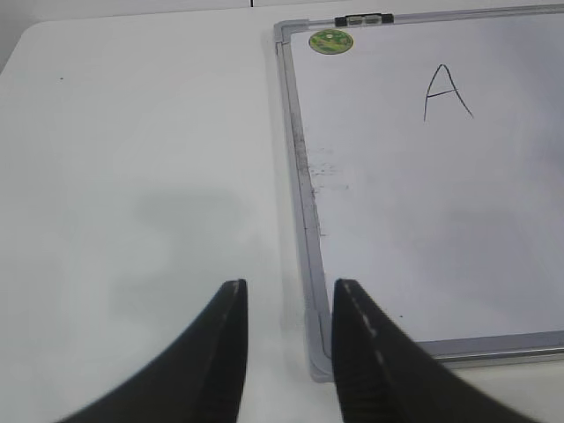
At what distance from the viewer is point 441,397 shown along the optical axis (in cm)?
6.7

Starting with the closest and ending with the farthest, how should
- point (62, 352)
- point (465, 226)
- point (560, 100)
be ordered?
point (62, 352), point (465, 226), point (560, 100)

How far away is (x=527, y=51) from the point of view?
0.507m

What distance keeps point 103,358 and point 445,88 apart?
1.353 ft

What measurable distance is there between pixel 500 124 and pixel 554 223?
0.394ft

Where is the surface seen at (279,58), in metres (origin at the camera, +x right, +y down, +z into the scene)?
(-0.003, -0.164, 0.515)

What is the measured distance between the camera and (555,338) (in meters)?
0.295

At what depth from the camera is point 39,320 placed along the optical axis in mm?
322

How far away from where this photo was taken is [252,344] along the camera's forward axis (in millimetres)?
306

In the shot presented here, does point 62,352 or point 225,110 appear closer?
point 62,352

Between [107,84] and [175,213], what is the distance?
21.5 cm

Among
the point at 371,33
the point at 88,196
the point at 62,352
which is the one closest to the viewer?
the point at 62,352

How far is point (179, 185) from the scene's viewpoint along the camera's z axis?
401 millimetres

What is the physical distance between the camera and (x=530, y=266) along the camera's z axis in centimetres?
33.3

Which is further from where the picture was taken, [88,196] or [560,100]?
[560,100]

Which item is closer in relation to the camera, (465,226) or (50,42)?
(465,226)

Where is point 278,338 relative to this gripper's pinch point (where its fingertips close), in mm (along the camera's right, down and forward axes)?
(-5, 69, 188)

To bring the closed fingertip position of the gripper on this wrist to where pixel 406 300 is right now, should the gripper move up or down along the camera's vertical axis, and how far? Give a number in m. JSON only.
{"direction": "down", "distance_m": 0.044}

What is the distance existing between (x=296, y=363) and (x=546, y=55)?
453 millimetres

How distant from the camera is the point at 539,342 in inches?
11.61

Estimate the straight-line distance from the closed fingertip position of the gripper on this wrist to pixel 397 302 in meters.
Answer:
0.219

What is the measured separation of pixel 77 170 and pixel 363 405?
0.400m

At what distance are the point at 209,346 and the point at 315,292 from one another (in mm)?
248

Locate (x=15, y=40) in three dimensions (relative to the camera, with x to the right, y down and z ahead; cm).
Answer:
(-35.5, -20.8, 58.3)

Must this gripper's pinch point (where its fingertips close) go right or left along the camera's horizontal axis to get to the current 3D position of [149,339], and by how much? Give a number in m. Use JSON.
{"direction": "left", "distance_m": 0.097}

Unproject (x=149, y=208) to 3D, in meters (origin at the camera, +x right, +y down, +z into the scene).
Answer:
(-0.118, 0.010, 0.385)

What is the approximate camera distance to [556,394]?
0.916ft
